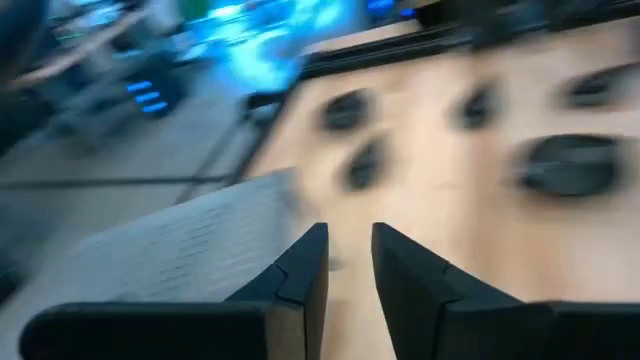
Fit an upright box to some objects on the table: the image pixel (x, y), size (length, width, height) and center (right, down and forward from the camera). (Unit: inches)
1. round black object: [557, 165], [2.9, 2.6, 1.3], [9.4, -0.3, 12.1] in

